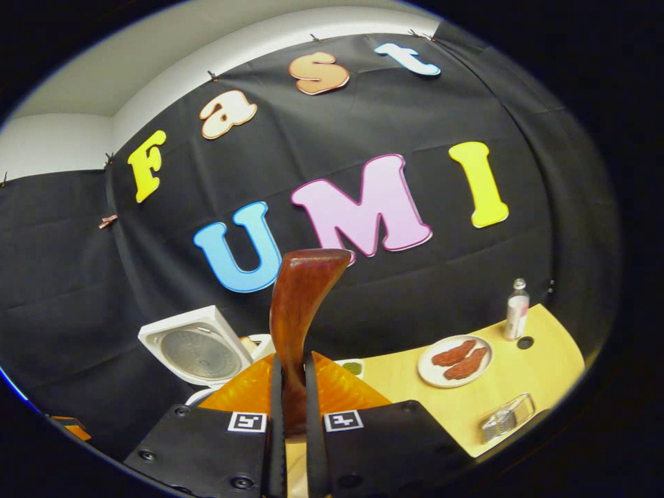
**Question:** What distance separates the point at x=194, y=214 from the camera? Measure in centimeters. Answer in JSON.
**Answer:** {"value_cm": 68.9}

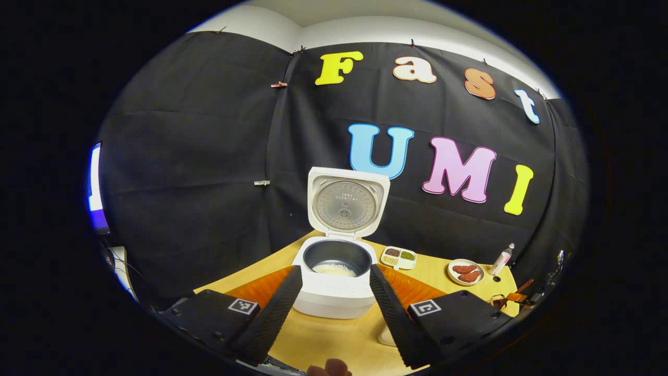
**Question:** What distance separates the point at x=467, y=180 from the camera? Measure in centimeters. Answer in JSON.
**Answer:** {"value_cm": 61.6}

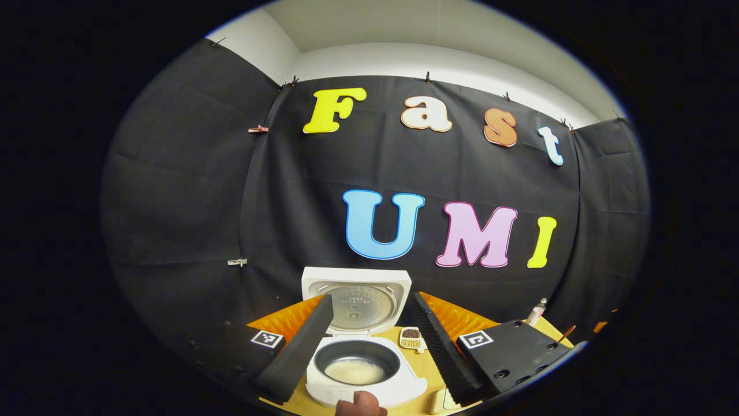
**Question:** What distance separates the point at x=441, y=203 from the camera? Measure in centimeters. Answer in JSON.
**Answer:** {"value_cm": 70.5}

